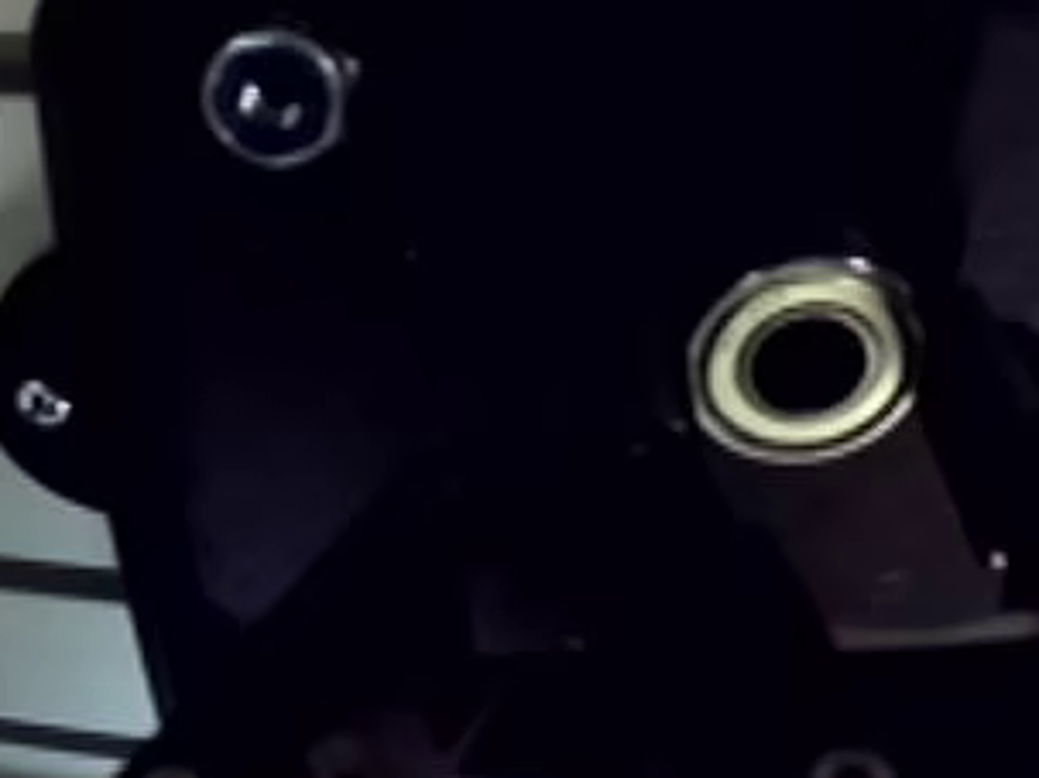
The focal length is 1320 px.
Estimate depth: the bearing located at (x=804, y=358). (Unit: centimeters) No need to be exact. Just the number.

18

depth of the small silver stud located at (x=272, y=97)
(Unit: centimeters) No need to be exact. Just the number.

15

